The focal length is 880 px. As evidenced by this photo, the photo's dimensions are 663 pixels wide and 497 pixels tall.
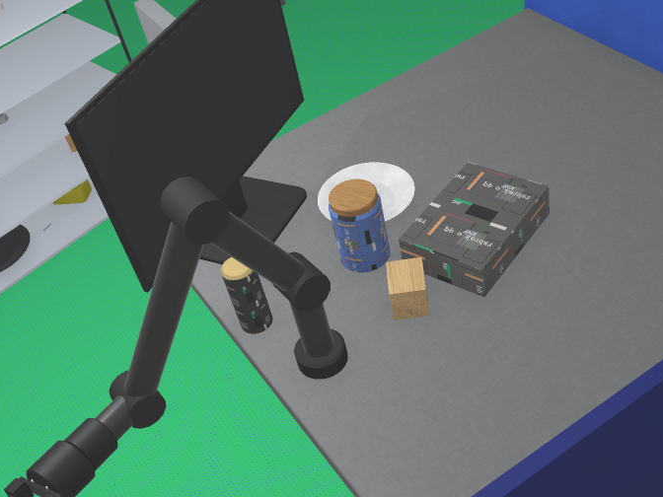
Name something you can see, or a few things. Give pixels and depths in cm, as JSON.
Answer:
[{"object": "monitor", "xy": [193, 124], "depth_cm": 142.7}, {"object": "block", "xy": [407, 288], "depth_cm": 135.0}, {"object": "can", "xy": [247, 297], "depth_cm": 135.9}, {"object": "jar", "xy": [359, 225], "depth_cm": 139.7}]

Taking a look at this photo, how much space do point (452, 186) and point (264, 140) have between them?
364 mm

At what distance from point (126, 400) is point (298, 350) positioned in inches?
10.23

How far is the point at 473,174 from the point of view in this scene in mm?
1513

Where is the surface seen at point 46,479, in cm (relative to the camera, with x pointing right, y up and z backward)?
(-37.0, -30.1, -115.6)

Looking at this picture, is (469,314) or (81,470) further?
(469,314)

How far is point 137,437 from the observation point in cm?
209.4

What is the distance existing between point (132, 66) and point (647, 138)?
0.919 meters

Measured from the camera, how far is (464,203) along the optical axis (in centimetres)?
146.3

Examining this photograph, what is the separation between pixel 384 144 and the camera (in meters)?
1.722

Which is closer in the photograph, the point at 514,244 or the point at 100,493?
the point at 514,244

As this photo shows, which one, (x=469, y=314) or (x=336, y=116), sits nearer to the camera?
(x=469, y=314)

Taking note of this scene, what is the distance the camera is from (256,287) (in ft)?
4.459

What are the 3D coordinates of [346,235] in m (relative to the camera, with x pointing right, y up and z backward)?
(0.025, 0.021, -1.417)

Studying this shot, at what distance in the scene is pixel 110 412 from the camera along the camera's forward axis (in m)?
1.245

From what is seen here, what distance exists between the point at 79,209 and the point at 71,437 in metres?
1.660

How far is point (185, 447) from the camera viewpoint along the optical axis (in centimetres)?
204.8

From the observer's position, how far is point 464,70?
73.14 inches
